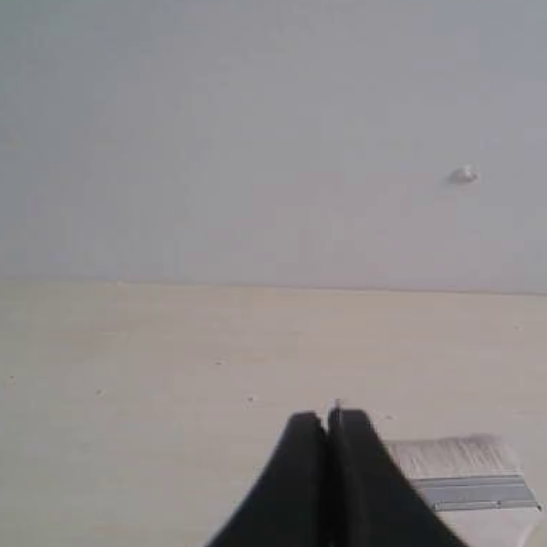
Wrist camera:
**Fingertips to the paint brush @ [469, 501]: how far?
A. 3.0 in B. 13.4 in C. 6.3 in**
B. 13.4 in

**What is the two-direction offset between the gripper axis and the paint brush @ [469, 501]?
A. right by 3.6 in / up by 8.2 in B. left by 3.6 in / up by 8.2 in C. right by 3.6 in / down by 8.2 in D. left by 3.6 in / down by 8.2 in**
C. right by 3.6 in / down by 8.2 in

